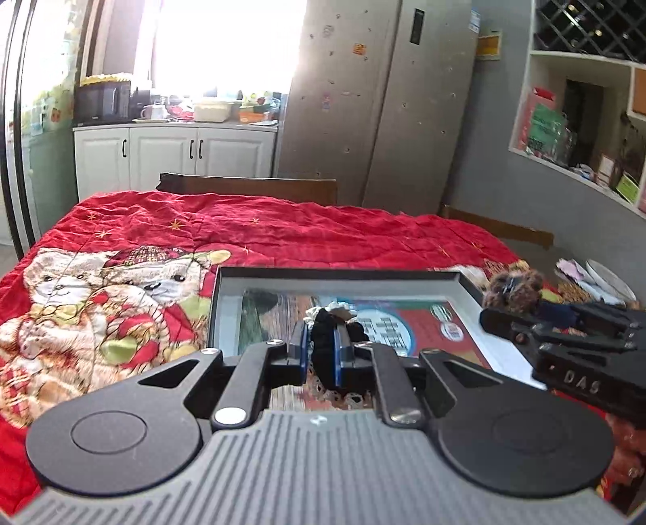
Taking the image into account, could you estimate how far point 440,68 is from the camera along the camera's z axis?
120.4 cm

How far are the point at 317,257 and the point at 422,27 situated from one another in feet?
4.528

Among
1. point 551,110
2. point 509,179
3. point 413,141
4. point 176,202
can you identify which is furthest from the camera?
point 413,141

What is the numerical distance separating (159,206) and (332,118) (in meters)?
1.030

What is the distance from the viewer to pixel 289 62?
3.882 feet

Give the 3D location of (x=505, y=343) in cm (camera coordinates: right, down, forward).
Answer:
(22.0, 10.3, 29.6)

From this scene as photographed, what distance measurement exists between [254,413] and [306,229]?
1.437ft

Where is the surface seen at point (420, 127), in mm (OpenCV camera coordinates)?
(507, -650, 1350)

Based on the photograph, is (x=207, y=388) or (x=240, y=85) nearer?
(x=207, y=388)

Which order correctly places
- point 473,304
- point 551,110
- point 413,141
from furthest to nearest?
point 413,141 → point 551,110 → point 473,304

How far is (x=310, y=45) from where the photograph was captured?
3.556 ft

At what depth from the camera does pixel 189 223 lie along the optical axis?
1.478ft

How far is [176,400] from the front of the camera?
61 millimetres

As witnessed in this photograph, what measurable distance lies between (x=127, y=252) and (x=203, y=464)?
1.297 feet

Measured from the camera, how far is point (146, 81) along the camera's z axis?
5.018 feet

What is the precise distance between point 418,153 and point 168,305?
1.435m

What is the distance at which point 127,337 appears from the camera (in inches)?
9.41

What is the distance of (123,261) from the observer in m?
0.336

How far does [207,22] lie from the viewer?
60.07 inches

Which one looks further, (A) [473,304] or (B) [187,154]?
(B) [187,154]

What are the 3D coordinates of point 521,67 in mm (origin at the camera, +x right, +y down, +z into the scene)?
(959, -903, 974)

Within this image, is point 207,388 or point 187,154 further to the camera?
point 187,154

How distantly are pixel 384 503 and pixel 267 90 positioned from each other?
201.6cm
